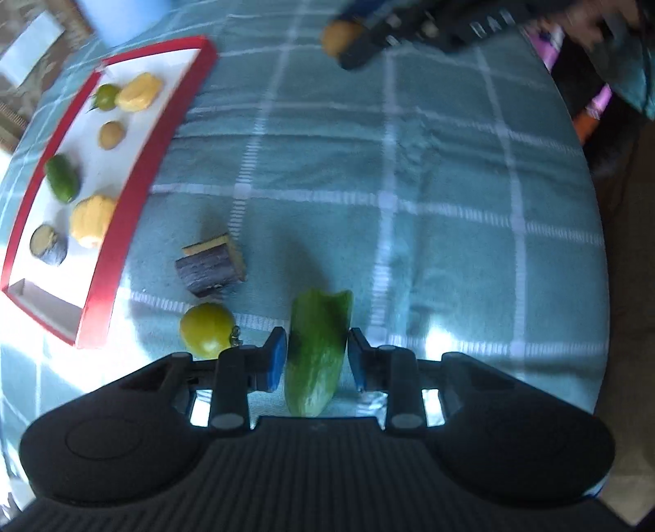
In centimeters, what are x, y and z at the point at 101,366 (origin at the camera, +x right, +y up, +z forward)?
(-17.5, -8.7, 19.1)

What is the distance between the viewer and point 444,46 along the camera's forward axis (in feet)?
0.347

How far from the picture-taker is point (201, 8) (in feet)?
1.063

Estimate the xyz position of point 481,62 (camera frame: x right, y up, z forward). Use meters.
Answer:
(0.174, 0.209, 0.238)

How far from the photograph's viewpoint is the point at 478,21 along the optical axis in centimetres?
8.5

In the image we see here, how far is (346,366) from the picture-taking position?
0.174 meters

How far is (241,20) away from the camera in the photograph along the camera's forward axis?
0.293 m

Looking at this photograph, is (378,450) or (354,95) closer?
(378,450)

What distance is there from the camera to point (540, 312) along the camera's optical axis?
0.171m

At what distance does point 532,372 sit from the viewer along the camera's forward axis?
0.523 feet

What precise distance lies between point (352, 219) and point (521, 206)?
0.133 meters

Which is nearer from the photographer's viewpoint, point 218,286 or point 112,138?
point 218,286

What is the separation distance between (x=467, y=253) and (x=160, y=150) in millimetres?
254

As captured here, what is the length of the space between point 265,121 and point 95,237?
0.566 feet

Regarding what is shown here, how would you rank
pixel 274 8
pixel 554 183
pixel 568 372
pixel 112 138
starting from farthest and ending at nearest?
pixel 274 8
pixel 112 138
pixel 554 183
pixel 568 372

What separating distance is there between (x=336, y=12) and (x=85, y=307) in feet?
1.298

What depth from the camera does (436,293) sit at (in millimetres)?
182

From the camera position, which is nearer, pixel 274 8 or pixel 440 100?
pixel 440 100

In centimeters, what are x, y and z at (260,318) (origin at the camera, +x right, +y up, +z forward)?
(-3.6, -3.7, 19.1)

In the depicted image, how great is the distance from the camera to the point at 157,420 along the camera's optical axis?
55mm

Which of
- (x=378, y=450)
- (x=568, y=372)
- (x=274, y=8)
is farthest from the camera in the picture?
(x=274, y=8)

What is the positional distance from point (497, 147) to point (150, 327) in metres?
0.305

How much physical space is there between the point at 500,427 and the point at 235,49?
0.375 meters
